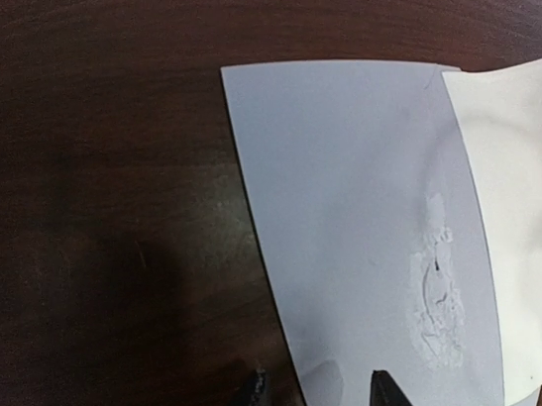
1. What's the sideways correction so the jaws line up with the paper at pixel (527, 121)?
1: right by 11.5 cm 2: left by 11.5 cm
1
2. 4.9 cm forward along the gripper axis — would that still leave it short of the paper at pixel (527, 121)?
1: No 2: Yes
2
